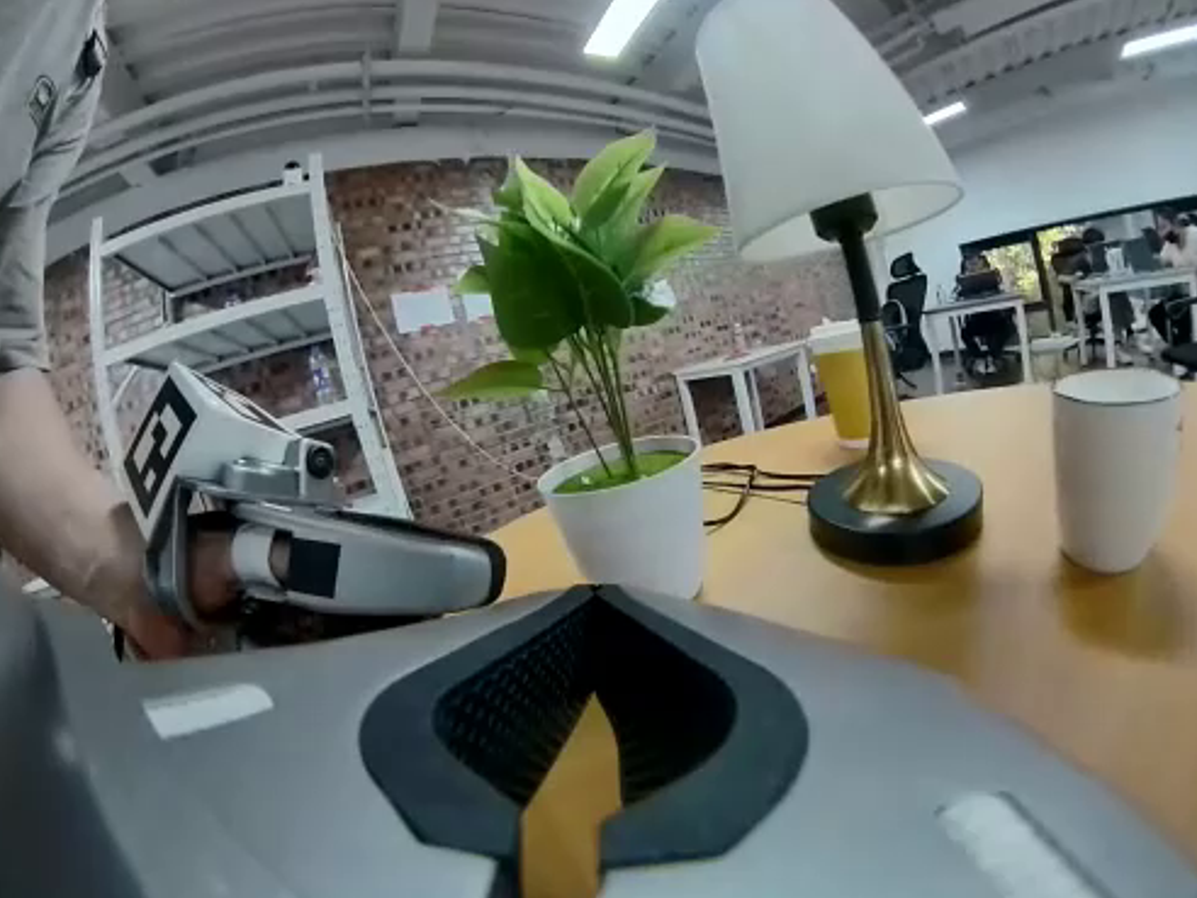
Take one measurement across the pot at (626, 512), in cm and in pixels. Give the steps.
Actual size ≈ 8.5 cm
Edges: (555, 522), (700, 514)
Size in the image = √((700 - 555)² + (522 - 514)²) = 145 px
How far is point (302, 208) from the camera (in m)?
1.163
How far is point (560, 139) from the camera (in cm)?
225.8
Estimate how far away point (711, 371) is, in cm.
230.8
